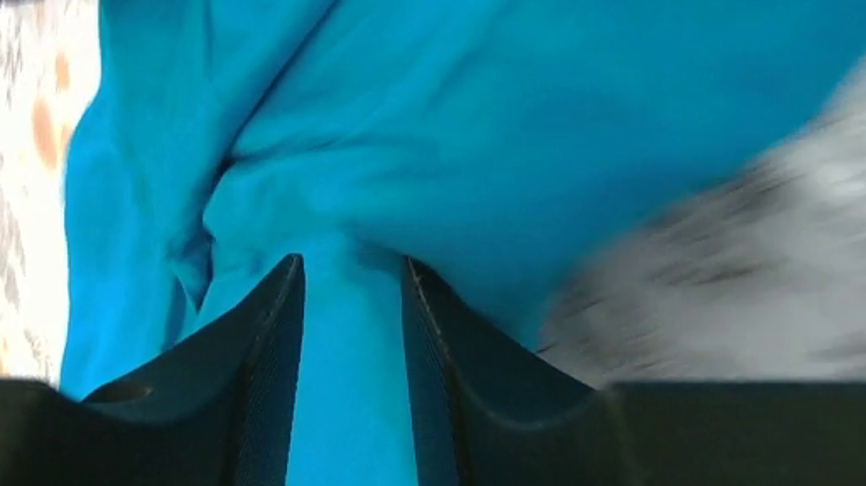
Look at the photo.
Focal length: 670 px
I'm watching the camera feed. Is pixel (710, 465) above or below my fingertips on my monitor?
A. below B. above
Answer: A
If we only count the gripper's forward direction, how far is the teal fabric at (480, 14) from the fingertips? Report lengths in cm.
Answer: 1.5 cm.
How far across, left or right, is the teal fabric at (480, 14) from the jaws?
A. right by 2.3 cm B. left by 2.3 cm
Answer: A
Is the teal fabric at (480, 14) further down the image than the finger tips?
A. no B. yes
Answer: A
